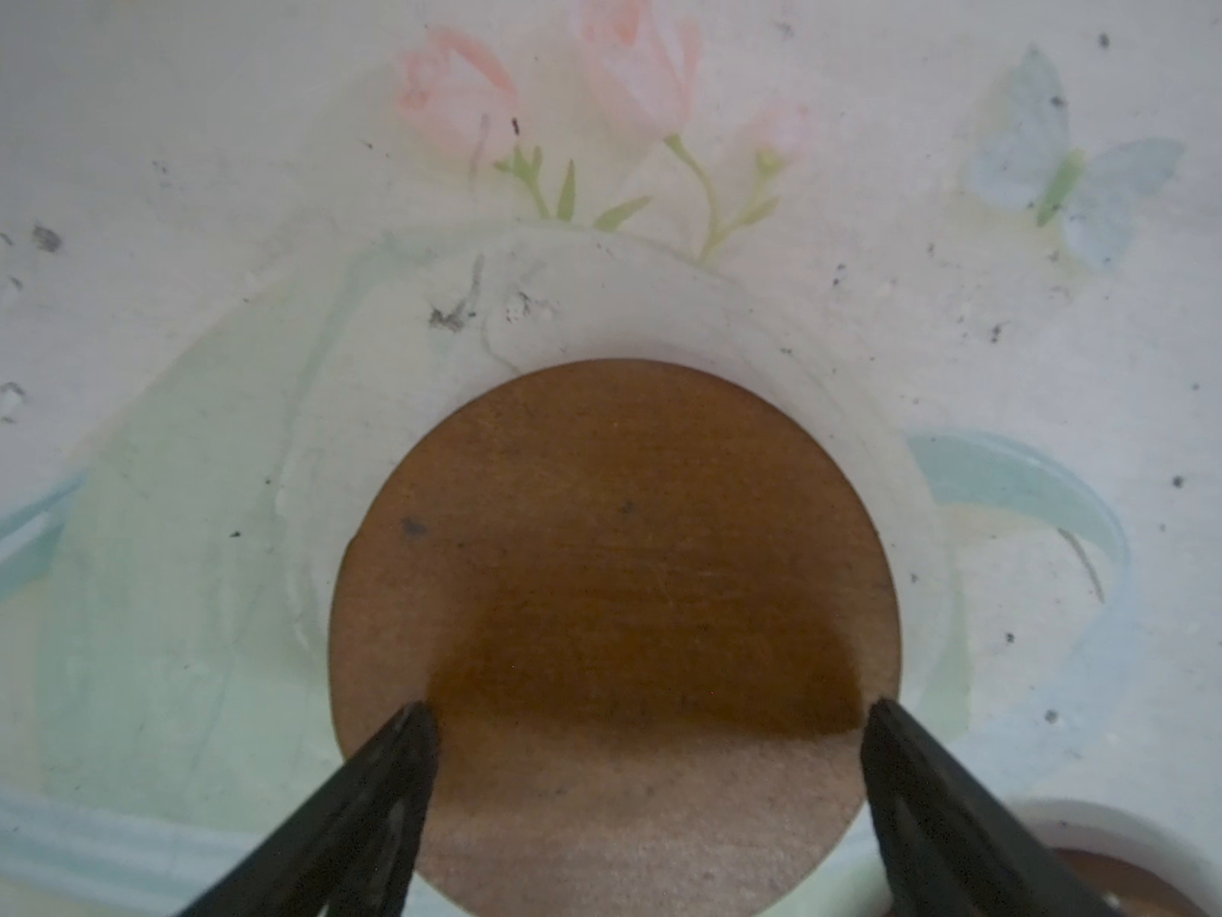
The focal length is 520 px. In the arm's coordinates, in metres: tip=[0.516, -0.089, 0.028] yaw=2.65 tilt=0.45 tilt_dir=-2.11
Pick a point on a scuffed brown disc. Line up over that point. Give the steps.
Scuffed brown disc: at (618, 575)
Where the gripper would land: (648, 728)
Gap right in the image ~ -0.005 m
Gap up in the image ~ 0.028 m
Image right, in the arm's axes = (cos(yaw), sin(yaw)) = (cos(2.65), sin(2.65)) = (-0.882, 0.472)
Image up, in the arm's axes = (-sin(yaw), cos(yaw)) = (-0.472, -0.882)
Move = gap right * image right + gap up * image up = -0.005 * (-0.882, 0.472) + 0.028 * (-0.472, -0.882) = (-0.009, -0.027) m
Goal = tip + move = (0.516, -0.089) + (-0.009, -0.027) = (0.507, -0.116) m
Length of the move = sqrt((-0.009)**2 + (-0.027)**2) = 0.028 m
Lined up before the move (within 0.02 m)? 0.028 >= 0.02, so no
